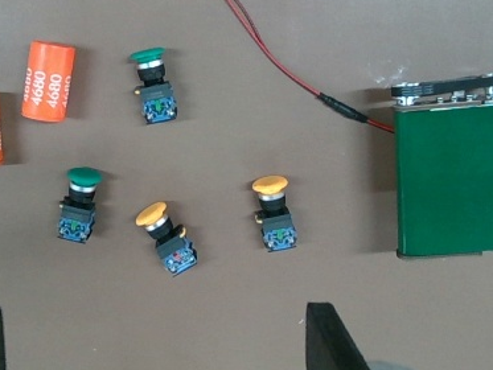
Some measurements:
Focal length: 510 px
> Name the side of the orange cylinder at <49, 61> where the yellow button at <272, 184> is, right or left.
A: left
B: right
B: right
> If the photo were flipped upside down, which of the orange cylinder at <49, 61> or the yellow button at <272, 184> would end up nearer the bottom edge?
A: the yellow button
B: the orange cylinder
B: the orange cylinder
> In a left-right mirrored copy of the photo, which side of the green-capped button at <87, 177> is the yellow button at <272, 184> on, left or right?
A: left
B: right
A: left
